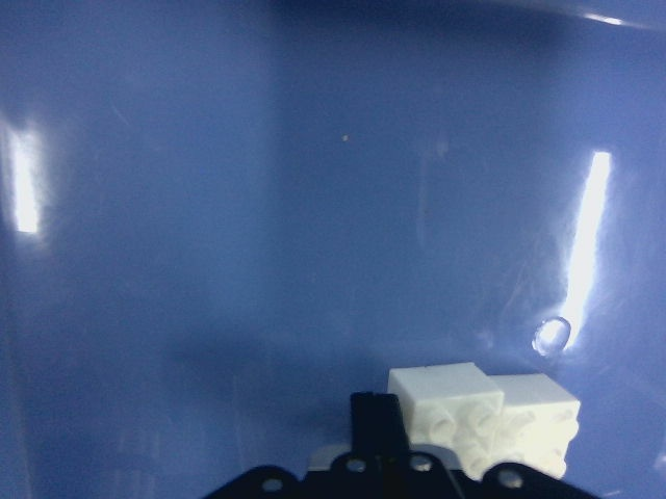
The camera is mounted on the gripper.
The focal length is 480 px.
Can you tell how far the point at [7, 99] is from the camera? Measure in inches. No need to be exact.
4
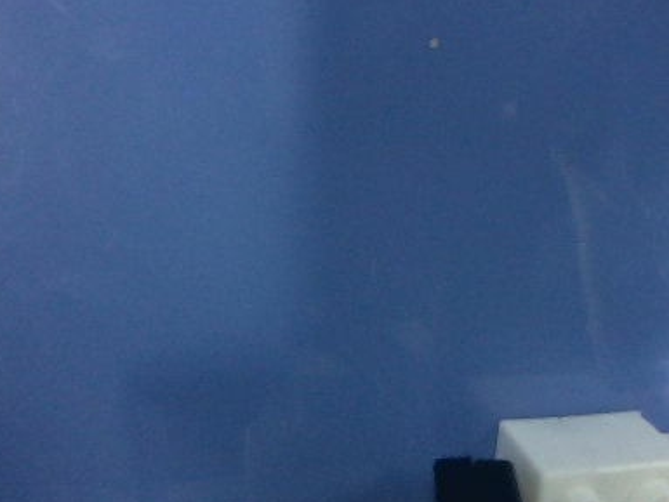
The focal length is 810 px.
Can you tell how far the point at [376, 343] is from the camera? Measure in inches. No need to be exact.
6
